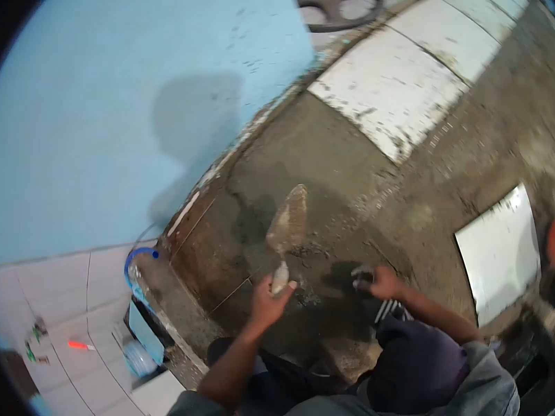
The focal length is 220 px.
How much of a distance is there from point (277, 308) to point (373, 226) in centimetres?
34.5

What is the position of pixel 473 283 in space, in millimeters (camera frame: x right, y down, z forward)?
(586, 232, 413)

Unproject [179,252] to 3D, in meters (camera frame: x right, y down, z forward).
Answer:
(-0.437, 0.193, 0.862)

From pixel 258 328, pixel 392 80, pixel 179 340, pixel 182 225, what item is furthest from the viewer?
pixel 182 225

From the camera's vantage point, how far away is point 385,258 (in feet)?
1.83

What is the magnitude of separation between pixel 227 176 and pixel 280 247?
358 mm

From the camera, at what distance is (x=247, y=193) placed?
665mm

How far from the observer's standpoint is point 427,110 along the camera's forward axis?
0.44 m

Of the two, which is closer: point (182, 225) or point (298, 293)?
point (298, 293)

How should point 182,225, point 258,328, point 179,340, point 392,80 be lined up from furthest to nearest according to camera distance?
1. point 182,225
2. point 179,340
3. point 392,80
4. point 258,328

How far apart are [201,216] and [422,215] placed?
752 millimetres

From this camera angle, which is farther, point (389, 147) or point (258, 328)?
point (389, 147)

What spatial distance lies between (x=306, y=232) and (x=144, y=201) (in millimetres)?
545

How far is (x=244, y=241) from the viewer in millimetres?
730

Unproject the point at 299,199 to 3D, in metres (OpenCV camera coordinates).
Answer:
(0.048, -0.019, 0.475)

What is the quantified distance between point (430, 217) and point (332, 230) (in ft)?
0.97

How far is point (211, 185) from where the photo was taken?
76.4 centimetres

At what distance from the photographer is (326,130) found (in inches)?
21.83

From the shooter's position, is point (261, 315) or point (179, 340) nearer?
point (261, 315)

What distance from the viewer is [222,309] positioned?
0.80m

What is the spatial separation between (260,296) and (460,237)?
0.57 m

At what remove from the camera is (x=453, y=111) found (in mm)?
418

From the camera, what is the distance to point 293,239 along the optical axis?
0.50 m
